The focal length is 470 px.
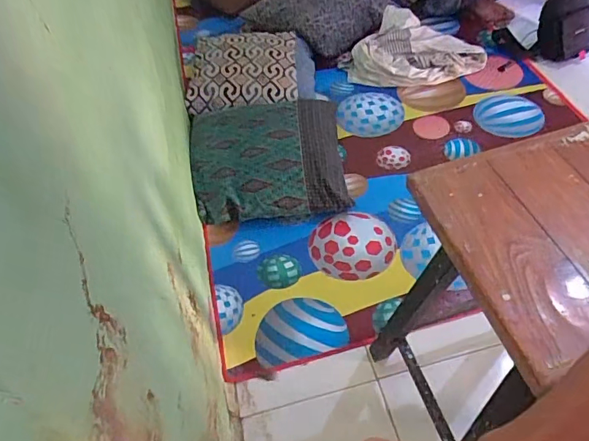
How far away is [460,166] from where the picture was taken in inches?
23.79

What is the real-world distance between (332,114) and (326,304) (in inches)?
26.12

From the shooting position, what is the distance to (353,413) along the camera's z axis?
0.961 m

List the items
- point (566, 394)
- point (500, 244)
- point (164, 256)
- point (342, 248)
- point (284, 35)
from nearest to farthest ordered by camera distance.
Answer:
point (566, 394) → point (500, 244) → point (164, 256) → point (342, 248) → point (284, 35)

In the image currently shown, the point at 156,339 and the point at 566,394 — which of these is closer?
the point at 566,394

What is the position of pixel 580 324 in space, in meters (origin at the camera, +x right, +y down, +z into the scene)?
(0.281, 0.103, 0.455)

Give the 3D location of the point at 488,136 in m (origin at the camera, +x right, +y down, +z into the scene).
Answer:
(0.599, -0.259, 1.432)

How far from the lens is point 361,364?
39.79 inches

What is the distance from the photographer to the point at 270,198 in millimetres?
1228

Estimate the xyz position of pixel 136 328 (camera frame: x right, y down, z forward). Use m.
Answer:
(-0.174, 0.119, 0.517)

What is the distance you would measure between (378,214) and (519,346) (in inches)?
31.37

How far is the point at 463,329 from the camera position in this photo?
101.0 centimetres

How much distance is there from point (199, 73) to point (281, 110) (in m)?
0.395

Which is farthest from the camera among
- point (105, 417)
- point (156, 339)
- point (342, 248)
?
point (342, 248)

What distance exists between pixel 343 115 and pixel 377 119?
0.107 metres

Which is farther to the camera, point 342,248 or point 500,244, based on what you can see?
point 342,248

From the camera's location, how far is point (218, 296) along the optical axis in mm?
1131

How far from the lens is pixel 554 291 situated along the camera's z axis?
0.488 metres

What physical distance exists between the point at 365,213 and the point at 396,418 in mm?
512

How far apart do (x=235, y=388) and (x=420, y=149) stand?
0.864 m

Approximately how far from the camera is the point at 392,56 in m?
1.542

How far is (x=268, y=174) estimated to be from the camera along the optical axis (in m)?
1.225

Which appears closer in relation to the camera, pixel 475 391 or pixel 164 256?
pixel 164 256
